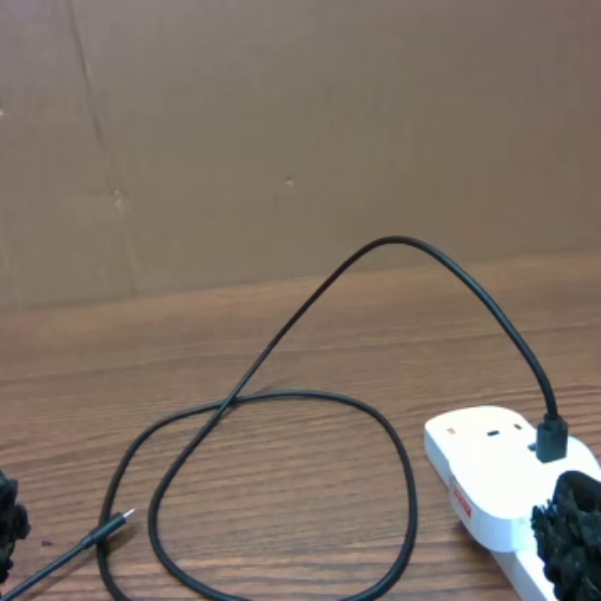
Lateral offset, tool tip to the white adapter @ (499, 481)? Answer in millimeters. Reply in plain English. The side offset from the fingertips to the white adapter @ (499, 481) works out to 100 mm to the right.
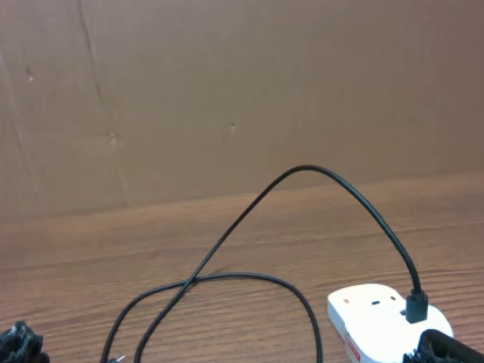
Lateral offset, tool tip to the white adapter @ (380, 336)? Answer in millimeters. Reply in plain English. The side offset from the fingertips to the white adapter @ (380, 336) works out to 100 mm to the right.
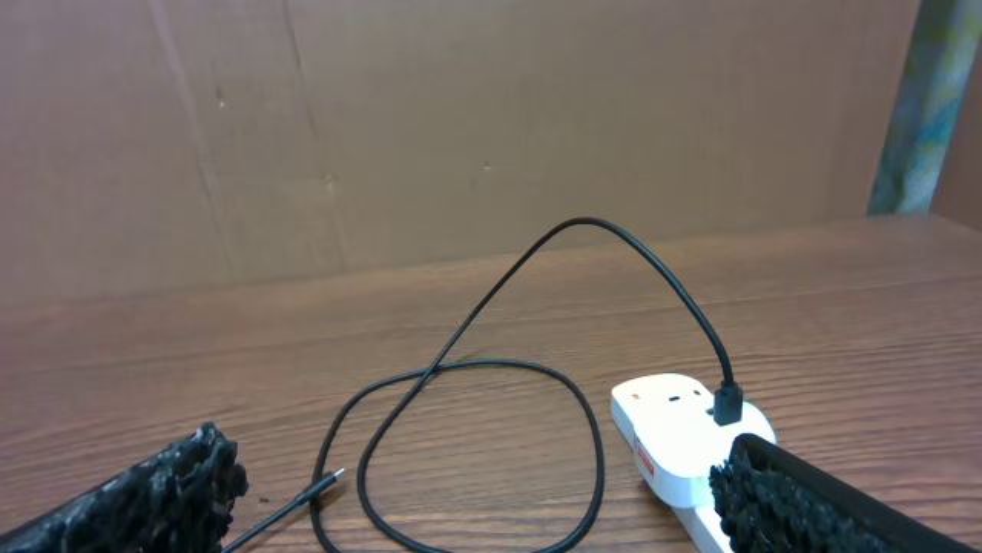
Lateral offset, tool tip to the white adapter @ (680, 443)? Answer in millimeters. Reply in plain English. The side offset from the fingertips to the white adapter @ (680, 443) works out to 100 mm to the right.
